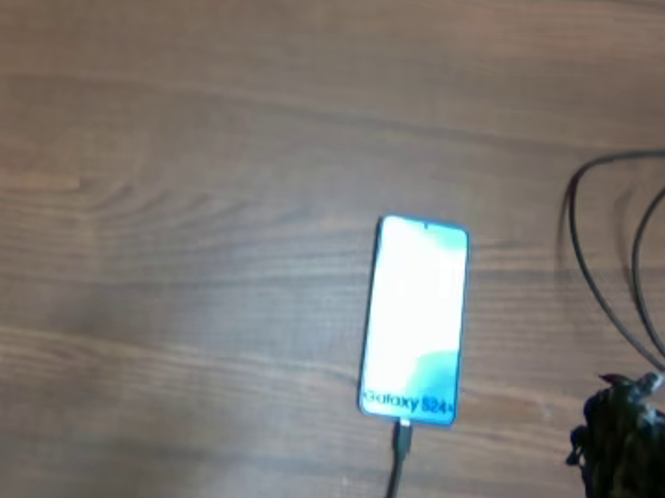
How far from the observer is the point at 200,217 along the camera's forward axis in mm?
477

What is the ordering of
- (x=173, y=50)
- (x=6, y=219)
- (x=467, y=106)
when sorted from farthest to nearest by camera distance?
(x=467, y=106), (x=173, y=50), (x=6, y=219)

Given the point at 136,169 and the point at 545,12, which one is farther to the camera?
the point at 545,12

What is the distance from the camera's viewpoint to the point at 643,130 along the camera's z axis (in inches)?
22.83

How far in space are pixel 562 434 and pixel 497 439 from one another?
5.4cm

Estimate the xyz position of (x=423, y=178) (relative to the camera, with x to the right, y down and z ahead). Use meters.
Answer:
(0.075, -0.061, 0.525)

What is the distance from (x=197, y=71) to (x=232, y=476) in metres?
0.33

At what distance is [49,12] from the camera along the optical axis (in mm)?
480

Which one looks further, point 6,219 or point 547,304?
point 547,304

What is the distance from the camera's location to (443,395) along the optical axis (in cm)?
48.5

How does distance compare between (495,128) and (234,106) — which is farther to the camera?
(495,128)

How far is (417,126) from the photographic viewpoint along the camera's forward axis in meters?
0.53

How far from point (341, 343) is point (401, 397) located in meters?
0.06

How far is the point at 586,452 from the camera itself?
0.10 meters

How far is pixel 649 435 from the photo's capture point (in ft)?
0.29

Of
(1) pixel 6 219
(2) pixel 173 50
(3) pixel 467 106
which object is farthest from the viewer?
(3) pixel 467 106

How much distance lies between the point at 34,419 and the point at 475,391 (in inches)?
13.29

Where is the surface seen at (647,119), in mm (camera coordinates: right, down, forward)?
(286, -120, 583)

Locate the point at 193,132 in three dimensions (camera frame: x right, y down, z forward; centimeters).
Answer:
(-11.6, -9.7, 48.8)

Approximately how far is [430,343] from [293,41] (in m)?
0.28

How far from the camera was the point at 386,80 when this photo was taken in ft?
1.76

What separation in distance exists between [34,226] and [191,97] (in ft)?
0.55

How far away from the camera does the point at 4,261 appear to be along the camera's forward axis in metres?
0.44
